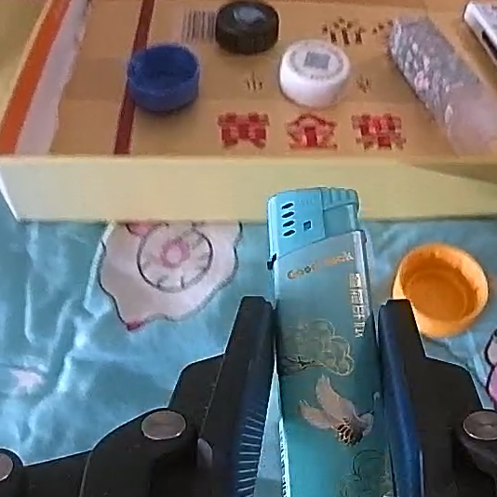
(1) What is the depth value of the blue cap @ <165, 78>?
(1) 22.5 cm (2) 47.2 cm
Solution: (1)
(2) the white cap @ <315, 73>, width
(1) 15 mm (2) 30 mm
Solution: (2)
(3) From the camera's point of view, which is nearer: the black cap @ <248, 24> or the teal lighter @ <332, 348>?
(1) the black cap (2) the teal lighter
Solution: (2)
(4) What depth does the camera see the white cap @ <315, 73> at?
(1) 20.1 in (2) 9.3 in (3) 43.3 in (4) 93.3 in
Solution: (2)
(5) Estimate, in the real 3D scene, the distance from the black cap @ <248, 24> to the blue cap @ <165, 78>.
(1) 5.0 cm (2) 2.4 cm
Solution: (1)
